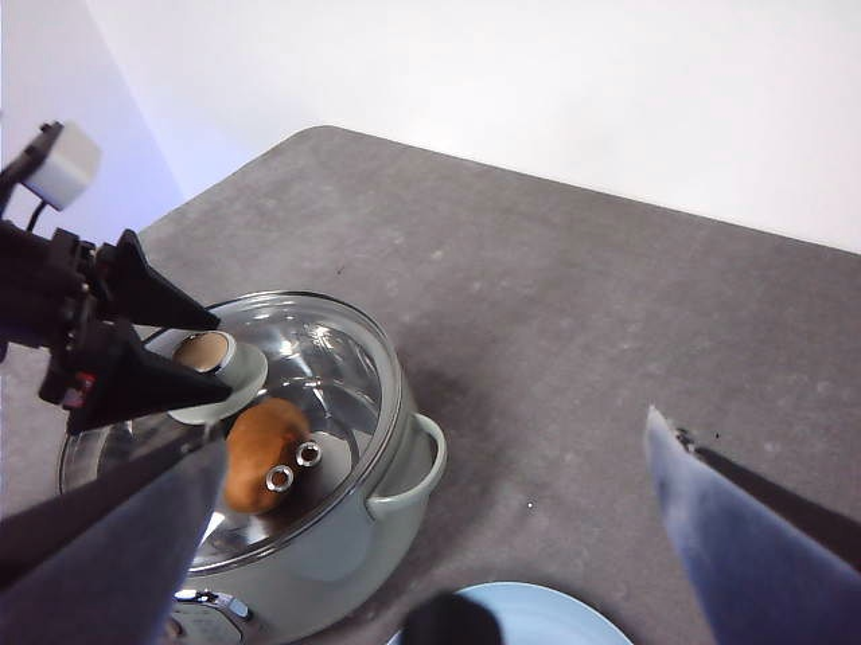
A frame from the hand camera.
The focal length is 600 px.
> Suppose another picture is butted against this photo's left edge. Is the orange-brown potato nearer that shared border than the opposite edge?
yes
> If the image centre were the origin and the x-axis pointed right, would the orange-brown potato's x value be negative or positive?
negative
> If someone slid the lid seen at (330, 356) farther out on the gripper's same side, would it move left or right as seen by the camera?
left
